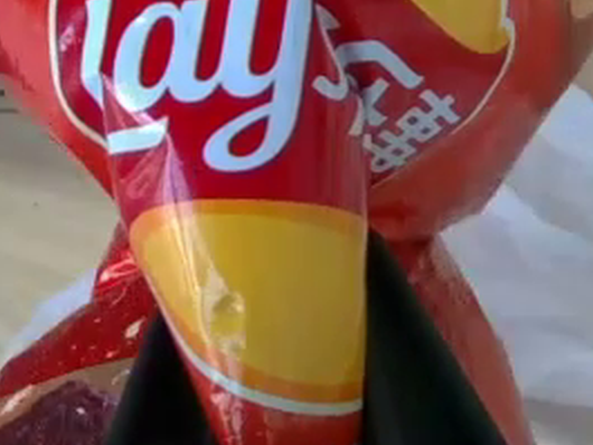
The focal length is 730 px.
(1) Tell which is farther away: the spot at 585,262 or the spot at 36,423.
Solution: the spot at 585,262
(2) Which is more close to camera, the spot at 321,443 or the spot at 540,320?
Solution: the spot at 321,443
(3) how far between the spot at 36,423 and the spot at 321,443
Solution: 52 millimeters
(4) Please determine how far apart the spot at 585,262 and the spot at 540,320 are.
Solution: 32 millimeters
